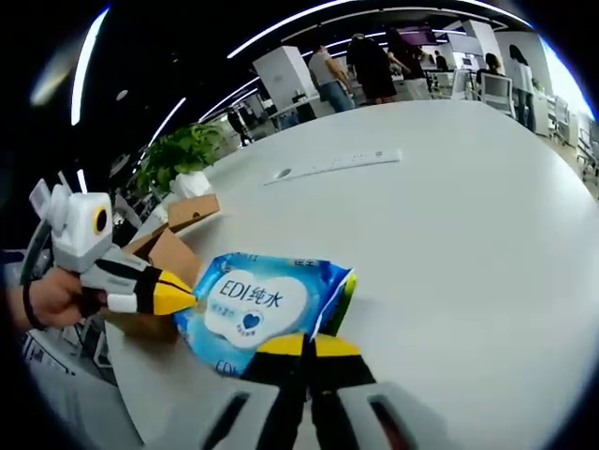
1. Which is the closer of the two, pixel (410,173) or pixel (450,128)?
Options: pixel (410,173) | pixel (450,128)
pixel (410,173)
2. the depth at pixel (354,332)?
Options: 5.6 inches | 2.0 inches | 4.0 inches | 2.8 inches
5.6 inches
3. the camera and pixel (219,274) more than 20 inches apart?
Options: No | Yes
No
